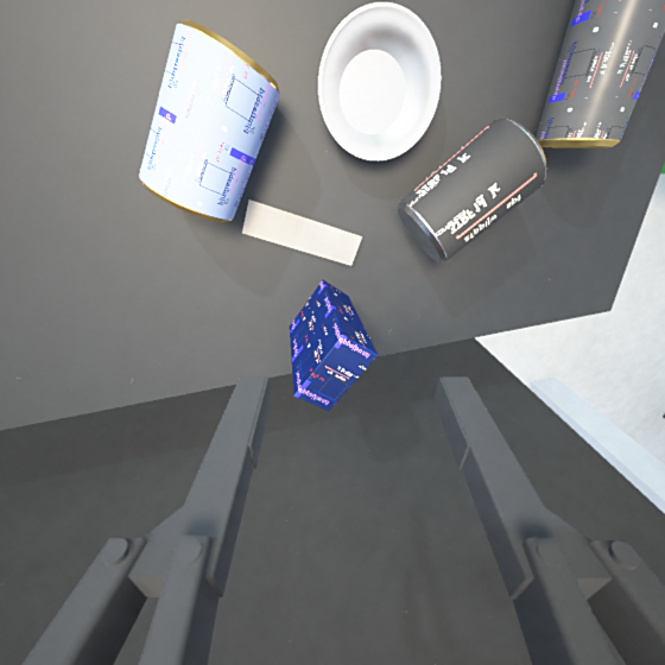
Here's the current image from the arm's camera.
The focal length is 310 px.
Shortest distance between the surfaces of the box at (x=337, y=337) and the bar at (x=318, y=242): 0.025 metres
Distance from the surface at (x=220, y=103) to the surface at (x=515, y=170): 0.231 metres
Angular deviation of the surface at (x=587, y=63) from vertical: 31 deg
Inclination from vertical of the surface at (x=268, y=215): 90 deg
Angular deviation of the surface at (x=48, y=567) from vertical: 0 deg
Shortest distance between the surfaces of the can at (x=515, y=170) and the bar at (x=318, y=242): 0.043 metres
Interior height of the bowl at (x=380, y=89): 0.024 metres
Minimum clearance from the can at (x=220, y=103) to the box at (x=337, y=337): 0.111 metres
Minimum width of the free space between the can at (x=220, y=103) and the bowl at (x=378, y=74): 0.031 metres
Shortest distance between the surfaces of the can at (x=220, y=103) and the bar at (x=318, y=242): 0.017 metres
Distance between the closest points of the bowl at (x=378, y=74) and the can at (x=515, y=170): 0.030 metres
